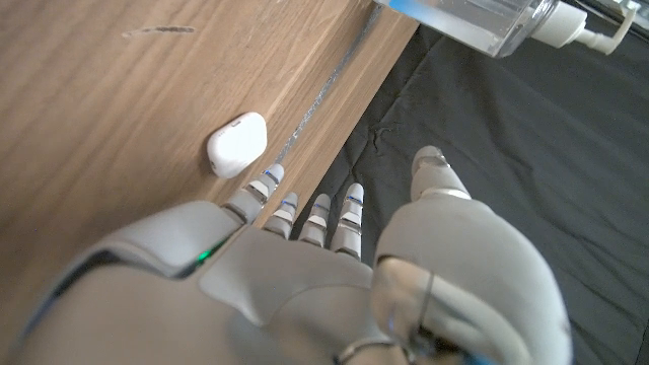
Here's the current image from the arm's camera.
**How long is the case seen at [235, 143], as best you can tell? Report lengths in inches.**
2.4

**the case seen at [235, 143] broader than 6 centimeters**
Nope.

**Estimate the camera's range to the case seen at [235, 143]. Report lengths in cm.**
19.7

